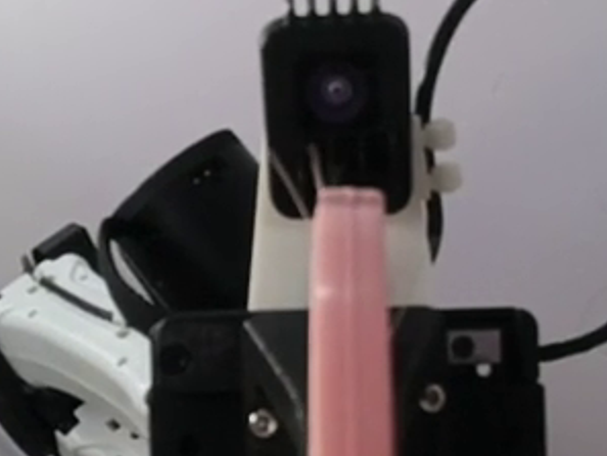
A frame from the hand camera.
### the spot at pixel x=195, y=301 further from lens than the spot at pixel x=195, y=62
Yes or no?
no

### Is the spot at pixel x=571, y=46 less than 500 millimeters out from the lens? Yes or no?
no

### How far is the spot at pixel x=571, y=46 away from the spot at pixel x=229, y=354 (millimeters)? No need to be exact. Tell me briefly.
Around 491 millimeters, point to point.

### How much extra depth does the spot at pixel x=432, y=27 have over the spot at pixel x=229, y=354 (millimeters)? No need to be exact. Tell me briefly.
Estimated 423 millimeters.

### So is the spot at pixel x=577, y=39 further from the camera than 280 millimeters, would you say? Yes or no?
yes

